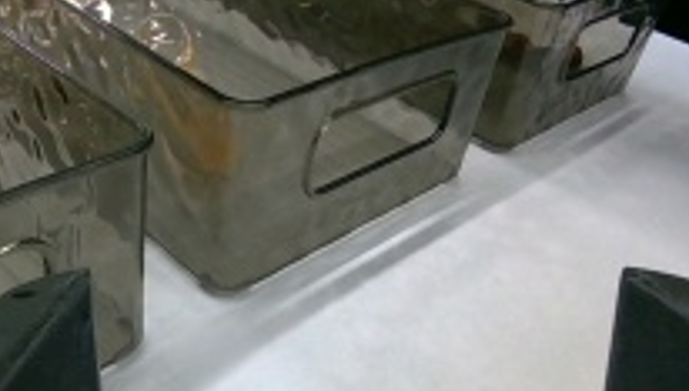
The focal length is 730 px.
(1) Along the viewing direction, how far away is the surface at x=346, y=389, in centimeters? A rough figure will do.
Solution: 23
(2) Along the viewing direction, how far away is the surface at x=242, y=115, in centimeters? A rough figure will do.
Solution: 21
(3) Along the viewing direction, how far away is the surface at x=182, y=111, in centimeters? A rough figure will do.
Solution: 23
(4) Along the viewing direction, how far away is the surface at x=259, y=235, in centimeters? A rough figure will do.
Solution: 24
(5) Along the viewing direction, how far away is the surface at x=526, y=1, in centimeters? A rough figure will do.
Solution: 34
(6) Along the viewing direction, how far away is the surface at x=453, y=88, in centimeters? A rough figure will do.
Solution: 30
